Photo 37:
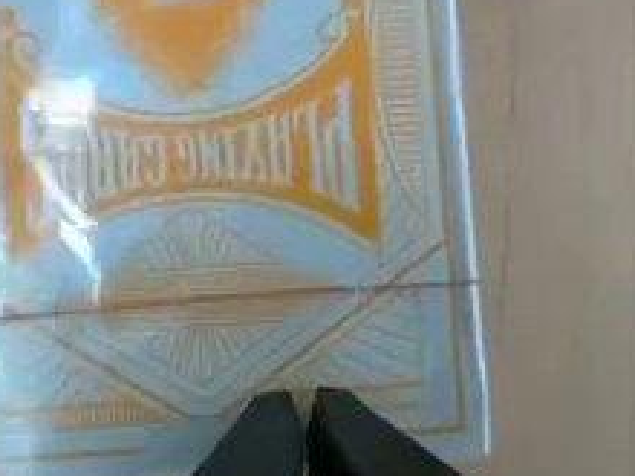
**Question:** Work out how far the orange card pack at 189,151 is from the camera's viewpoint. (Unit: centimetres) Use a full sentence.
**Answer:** The orange card pack at 189,151 lies at roughly 11.3 cm from the camera.

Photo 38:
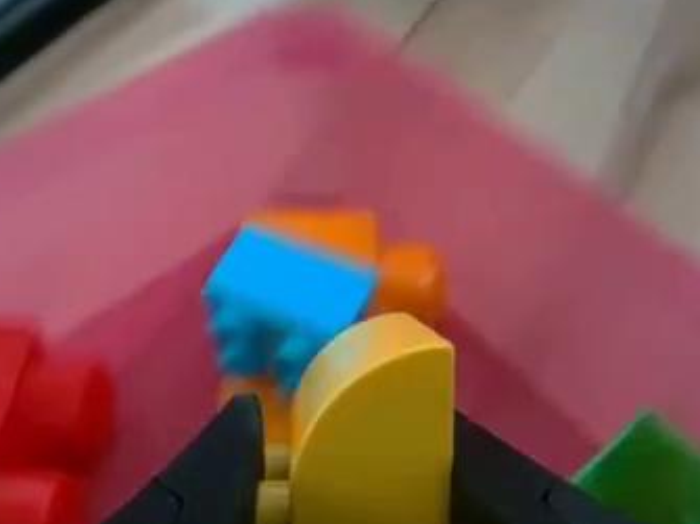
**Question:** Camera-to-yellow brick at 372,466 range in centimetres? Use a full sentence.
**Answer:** In camera coordinates, the yellow brick at 372,466 has a depth of 7.7 cm.

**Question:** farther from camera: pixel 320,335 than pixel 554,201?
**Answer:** No.

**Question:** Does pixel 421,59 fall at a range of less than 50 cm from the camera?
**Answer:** Yes.

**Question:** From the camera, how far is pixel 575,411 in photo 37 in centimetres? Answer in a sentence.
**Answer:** The distance between the camera and pixel 575,411 in photo 37 comes out to 13.0 cm.

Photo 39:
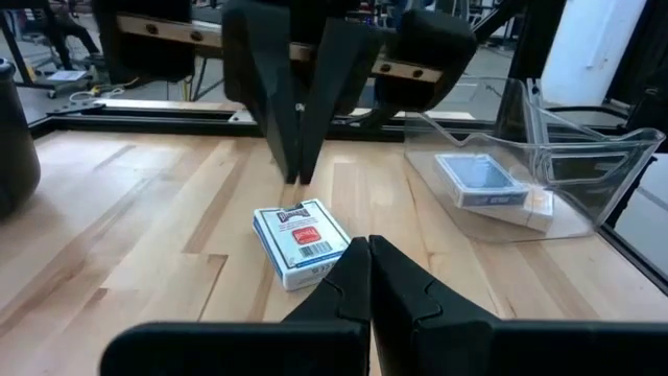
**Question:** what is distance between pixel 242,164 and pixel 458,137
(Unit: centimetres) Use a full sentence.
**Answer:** Taking depth into account, pixel 242,164 and pixel 458,137 are 32.6 cm apart.

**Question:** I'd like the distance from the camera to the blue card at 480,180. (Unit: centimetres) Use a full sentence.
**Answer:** The blue card at 480,180 lies at roughly 33.3 cm from the camera.

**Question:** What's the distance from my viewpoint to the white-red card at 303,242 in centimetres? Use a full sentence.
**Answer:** The camera is separated from the white-red card at 303,242 by 27.9 cm.

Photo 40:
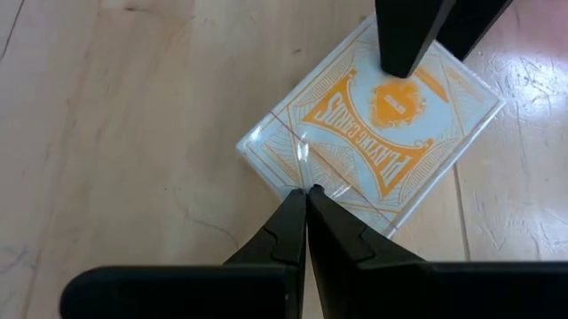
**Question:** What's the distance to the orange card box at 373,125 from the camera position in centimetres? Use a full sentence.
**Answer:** The orange card box at 373,125 appears at a camera distance of 10.8 cm.

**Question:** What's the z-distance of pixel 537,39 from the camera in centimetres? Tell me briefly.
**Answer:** The distance between the lens and pixel 537,39 is 13.3 cm.

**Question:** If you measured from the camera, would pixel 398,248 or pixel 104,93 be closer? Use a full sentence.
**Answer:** Comparing pixel 398,248 and pixel 104,93, the smaller distance from the camera belongs to pixel 398,248.

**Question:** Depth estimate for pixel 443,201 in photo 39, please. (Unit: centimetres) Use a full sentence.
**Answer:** Measured from the camera, pixel 443,201 in photo 39 is 37.5 cm away.

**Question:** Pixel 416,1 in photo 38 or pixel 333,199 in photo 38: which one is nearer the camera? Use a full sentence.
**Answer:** Weighing pixel 416,1 in photo 38 against pixel 333,199 in photo 38 for camera distance, the nearer is pixel 333,199 in photo 38.

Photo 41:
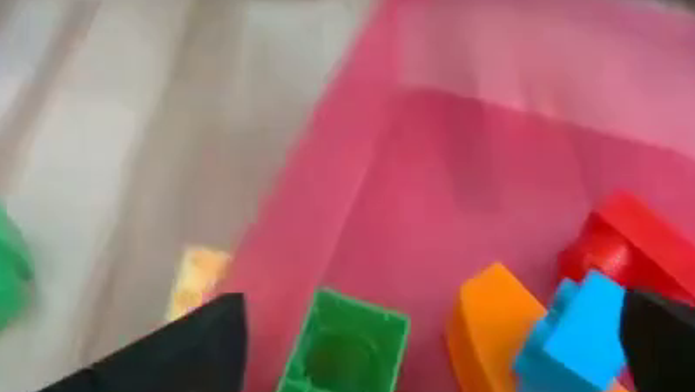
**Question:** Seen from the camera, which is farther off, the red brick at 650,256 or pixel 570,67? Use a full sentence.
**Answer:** Between the red brick at 650,256 and pixel 570,67, the greater distance from the camera belongs to pixel 570,67.

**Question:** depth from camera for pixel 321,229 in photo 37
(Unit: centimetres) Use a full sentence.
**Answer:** Relative to the camera, pixel 321,229 in photo 37 sits at a depth of 11.3 cm.

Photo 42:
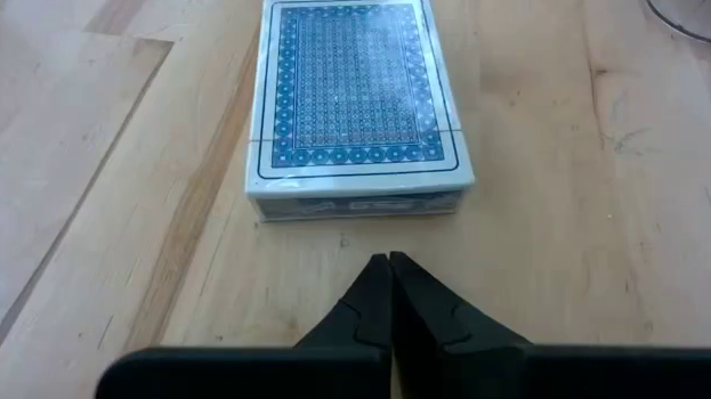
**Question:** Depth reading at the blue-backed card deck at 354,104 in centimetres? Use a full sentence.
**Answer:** Seen from the camera, the blue-backed card deck at 354,104 lies at a depth of 10.7 cm.

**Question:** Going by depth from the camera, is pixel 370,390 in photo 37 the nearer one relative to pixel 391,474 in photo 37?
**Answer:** No.

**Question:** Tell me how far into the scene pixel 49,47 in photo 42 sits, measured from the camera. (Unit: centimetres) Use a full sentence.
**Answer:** The distance between the lens and pixel 49,47 in photo 42 is 14.2 cm.

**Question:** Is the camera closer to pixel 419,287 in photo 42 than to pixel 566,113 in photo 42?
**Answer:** Yes.

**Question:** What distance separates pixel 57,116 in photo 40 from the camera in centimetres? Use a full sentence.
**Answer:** The range from the camera to pixel 57,116 in photo 40 is 10.8 cm.

